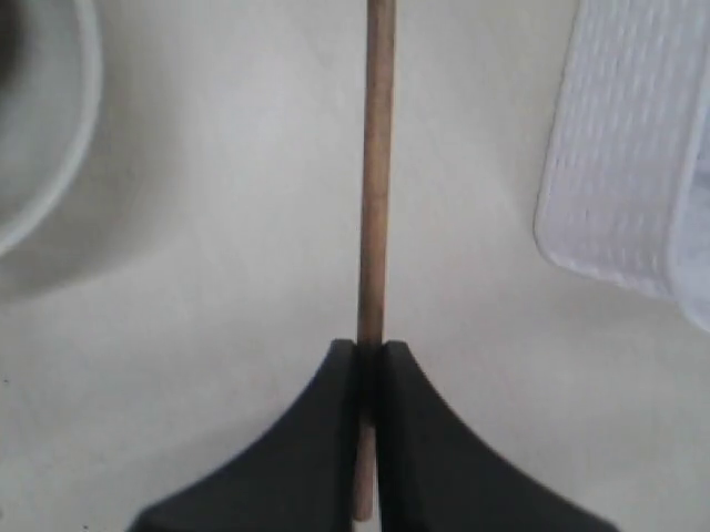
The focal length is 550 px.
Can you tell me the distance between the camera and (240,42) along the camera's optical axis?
0.202 metres

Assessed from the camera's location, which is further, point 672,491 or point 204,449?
point 672,491

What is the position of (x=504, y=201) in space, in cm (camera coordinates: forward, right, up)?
(22.1, 6.1, 1.8)

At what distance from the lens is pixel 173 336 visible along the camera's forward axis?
8.17 inches

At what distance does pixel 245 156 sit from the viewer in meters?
0.206

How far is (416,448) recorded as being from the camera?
0.244 ft

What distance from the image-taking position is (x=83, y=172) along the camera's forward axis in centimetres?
19.9

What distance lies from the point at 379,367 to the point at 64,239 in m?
0.147

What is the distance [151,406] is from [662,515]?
0.223 m

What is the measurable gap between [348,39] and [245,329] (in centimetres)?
11.7

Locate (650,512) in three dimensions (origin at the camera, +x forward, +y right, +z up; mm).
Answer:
(241, 130, -117)

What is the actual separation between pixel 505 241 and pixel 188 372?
13.5 cm

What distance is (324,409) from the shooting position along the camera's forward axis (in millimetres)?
86

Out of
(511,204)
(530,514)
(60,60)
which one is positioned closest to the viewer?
(530,514)

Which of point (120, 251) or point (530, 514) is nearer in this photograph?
point (530, 514)

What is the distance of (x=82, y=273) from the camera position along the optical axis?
0.201m

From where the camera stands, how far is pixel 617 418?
0.771 feet

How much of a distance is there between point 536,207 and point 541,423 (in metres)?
0.090

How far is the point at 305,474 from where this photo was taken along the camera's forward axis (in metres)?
0.066

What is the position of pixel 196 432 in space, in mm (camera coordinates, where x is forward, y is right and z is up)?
(212, -60, -72)

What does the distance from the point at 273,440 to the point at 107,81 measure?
167 millimetres

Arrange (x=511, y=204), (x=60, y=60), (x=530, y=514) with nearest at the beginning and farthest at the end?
(x=530, y=514) < (x=60, y=60) < (x=511, y=204)

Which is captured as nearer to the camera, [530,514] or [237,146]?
[530,514]
